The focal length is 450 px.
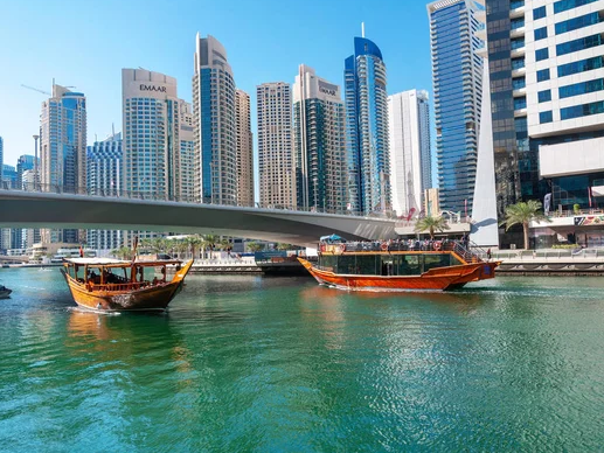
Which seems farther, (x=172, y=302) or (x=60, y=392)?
(x=172, y=302)

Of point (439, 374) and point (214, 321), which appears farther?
point (214, 321)

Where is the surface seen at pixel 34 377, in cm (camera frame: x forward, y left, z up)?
(1380, 844, -478)

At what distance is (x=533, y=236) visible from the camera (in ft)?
192

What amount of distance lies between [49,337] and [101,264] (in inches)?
337

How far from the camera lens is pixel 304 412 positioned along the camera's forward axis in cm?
1068

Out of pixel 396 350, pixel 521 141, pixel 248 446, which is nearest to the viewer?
pixel 248 446

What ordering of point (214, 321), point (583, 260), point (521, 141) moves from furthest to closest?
point (521, 141), point (583, 260), point (214, 321)

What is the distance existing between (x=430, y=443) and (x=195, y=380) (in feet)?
23.0

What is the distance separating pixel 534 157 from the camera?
197 feet

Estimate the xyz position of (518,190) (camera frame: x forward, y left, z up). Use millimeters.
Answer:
(60565, -28699, 4733)

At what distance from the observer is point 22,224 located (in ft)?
128

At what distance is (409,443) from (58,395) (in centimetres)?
938

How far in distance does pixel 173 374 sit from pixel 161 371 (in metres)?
0.56

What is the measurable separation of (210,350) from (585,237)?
180 ft

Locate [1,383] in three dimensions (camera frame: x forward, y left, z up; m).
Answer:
(13.35, 9.19, -4.81)

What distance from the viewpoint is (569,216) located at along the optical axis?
55248 mm

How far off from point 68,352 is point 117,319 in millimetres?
7950

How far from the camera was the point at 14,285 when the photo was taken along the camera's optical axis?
5896 centimetres

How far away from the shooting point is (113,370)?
14.4 m

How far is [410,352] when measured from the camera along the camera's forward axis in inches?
629

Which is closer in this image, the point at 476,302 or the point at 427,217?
the point at 476,302

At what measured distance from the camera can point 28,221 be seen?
37801mm
